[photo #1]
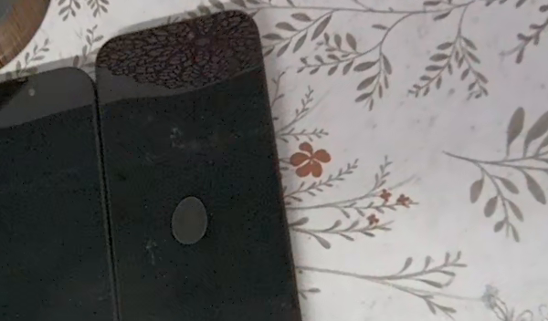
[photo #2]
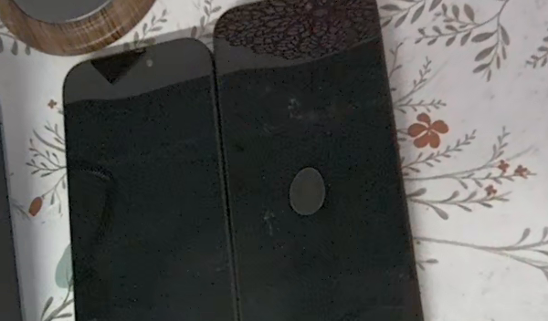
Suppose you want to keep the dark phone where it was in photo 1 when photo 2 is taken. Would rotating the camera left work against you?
yes
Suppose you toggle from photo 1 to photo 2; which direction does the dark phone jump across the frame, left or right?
right
